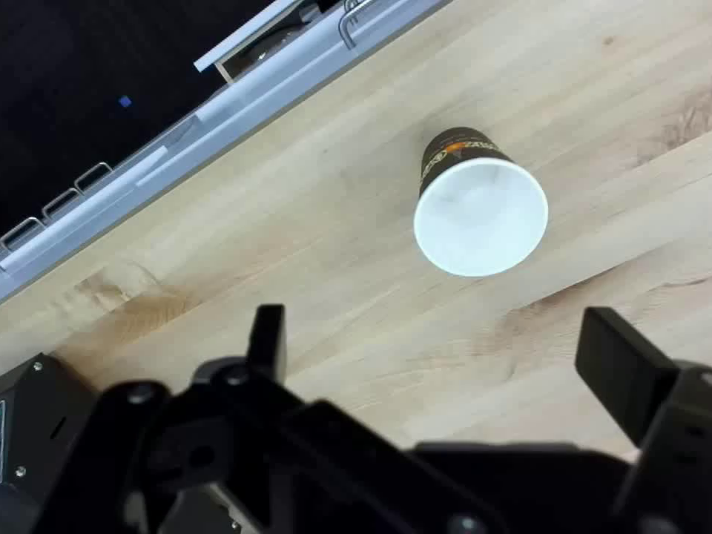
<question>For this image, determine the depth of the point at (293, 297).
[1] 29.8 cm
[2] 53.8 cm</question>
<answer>2</answer>
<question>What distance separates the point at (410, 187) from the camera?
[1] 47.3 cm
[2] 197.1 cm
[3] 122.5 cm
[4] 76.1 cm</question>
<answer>1</answer>
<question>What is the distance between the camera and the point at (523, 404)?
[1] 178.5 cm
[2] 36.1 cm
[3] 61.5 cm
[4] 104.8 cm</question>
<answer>3</answer>
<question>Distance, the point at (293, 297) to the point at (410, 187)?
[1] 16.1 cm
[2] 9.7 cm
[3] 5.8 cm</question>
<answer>1</answer>
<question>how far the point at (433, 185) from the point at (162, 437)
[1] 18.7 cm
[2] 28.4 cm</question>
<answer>2</answer>
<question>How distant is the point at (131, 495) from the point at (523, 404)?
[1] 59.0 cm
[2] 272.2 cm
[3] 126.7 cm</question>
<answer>1</answer>
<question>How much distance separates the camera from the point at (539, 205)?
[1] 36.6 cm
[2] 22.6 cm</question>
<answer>1</answer>
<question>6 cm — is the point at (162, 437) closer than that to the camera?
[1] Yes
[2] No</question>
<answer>2</answer>
